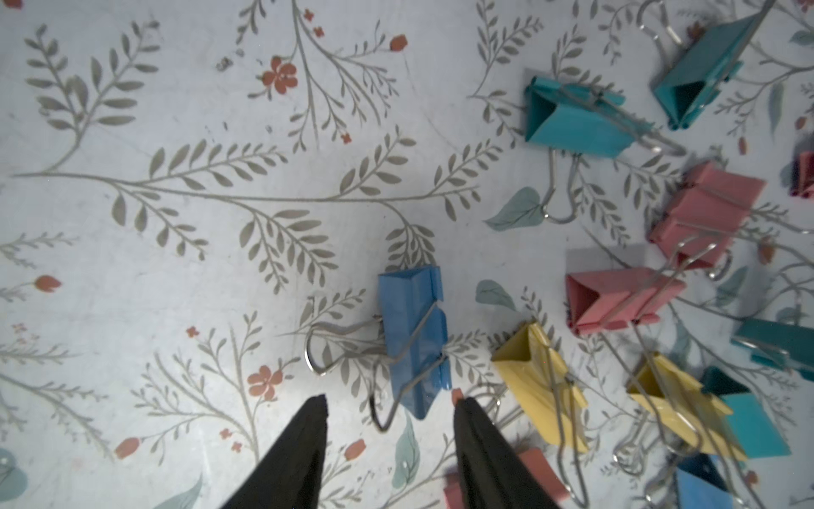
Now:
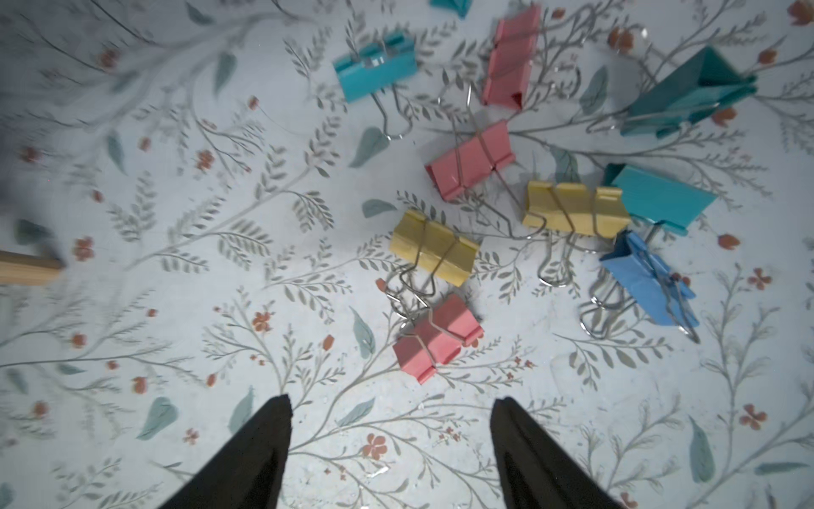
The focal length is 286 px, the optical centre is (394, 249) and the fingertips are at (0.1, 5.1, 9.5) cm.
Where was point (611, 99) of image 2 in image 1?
[738, 301]
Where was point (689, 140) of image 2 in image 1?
[766, 374]
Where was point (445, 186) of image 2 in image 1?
[589, 318]
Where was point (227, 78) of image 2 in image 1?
out of view
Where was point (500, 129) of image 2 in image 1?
[676, 290]
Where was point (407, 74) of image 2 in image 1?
[600, 153]
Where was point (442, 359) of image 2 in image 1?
out of view
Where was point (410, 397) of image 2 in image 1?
out of view
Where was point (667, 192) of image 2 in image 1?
[757, 426]
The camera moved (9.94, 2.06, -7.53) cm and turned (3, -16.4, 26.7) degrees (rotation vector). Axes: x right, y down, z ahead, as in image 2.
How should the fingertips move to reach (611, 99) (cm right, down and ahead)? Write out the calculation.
Match in image 1: (738, 301)
Lens distortion: small
Without the rotation = (738, 301) rotated by (-3, 16.4, -26.7) degrees = (1030, 68)
Parallax in x = 1030 - 611 = 419 px
Pixels from centre = 1030 - 394 = 636 px
Depth = (focal length · move right - pixels from centre · move ahead) / parallax = (286 · 9.94 - 636 · (-7.53)) / 419 = (2842.84 - (-4789.08)) / 419 = 7631.92 / 419 = 18.2 cm
Right of the camera ≈ 13.9 cm
Down from the camera ≈ -8.9 cm
From the fingertips = (right, down, depth) - fingertips = (13.9, -8.9, 18.2) - (0.1, 5.1, 9.5) = (13.8, -14.0, 8.7) cm
If I closed now, would that point be between the fingertips? no
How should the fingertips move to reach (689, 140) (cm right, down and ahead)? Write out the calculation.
Match in image 1: (766, 374)
Lens distortion: small
Without the rotation = (766, 374) rotated by (-3, 16.4, -26.7) degrees = (1189, 143)
Parallax in x = 1189 - 689 = 500 px
Pixels from centre = 1189 - 394 = 795 px
Depth = (focal length · move right - pixels from centre · move ahead) / parallax = (286 · 9.94 - 795 · (-7.53)) / 500 = (2842.84 - (-5986.35)) / 500 = 8829.19 / 500 = 17.7 cm
Right of the camera ≈ 18.4 cm
Down from the camera ≈ -6.3 cm
From the fingertips = (right, down, depth) - fingertips = (18.4, -6.3, 17.7) - (0.1, 5.1, 9.5) = (18.3, -11.4, 8.2) cm
If I closed now, would that point be between the fingertips? no
